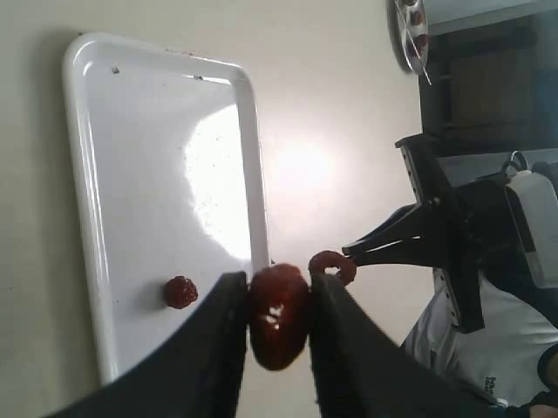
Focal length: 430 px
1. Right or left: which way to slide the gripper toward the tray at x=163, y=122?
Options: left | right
left
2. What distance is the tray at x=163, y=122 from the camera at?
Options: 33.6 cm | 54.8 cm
33.6 cm
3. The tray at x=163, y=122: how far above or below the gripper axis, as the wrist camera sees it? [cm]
Up 0.3 cm.
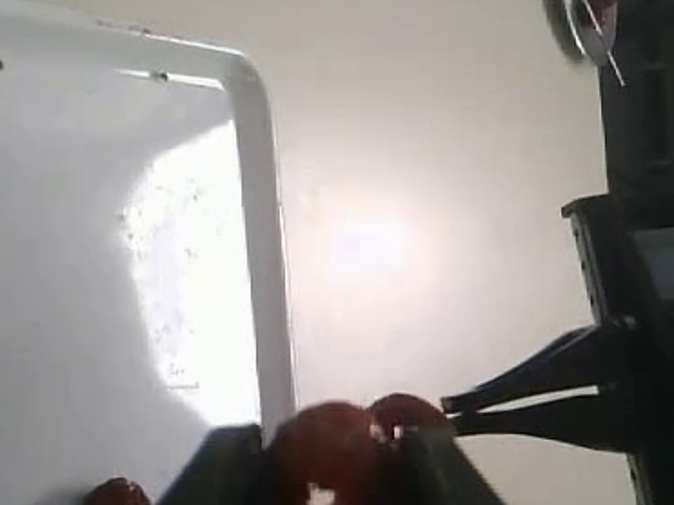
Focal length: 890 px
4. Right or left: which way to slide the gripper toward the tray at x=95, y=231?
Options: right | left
left
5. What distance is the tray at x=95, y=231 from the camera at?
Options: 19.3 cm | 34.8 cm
34.8 cm
